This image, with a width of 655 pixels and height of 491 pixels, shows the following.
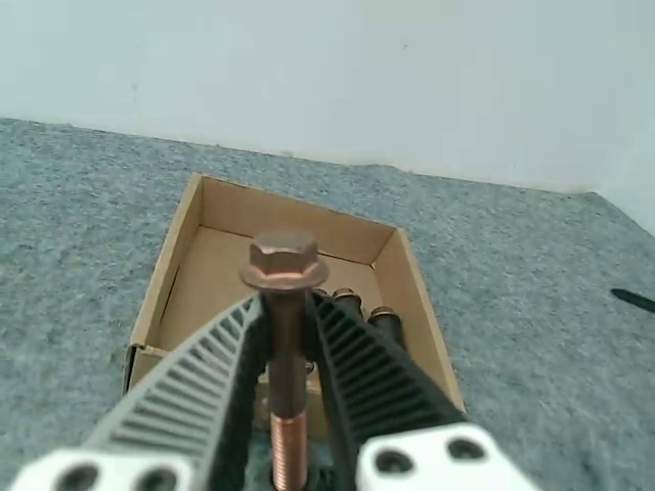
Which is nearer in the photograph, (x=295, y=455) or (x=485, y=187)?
(x=295, y=455)

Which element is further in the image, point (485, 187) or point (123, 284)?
point (485, 187)

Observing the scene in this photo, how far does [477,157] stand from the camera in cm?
58.4

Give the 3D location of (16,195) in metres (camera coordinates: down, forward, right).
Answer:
(-0.037, 0.336, -0.225)

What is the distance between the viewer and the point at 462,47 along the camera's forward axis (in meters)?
0.49

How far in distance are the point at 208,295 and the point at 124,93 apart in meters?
0.25

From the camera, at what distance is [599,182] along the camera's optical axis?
0.67 metres

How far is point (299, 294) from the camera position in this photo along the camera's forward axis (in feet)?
0.38

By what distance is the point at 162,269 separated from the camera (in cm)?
23.2

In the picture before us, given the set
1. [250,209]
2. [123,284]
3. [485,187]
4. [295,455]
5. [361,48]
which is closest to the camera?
[295,455]

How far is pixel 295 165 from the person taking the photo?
52.1 cm

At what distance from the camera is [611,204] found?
2.290ft

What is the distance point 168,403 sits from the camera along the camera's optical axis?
0.287 feet

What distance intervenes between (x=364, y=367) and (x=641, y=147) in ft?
2.39

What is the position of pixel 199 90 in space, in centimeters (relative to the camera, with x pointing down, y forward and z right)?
(-15.1, 44.6, -12.4)

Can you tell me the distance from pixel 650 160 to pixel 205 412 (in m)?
0.75

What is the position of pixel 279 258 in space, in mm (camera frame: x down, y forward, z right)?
(3, 112, -12)

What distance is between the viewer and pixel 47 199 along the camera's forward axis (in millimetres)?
341

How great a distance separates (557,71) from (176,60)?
0.42 m

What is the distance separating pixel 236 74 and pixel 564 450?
0.40m

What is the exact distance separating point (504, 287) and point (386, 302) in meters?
0.14

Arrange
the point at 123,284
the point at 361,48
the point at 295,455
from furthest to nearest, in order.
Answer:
the point at 361,48 → the point at 123,284 → the point at 295,455

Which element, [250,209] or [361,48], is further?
[361,48]
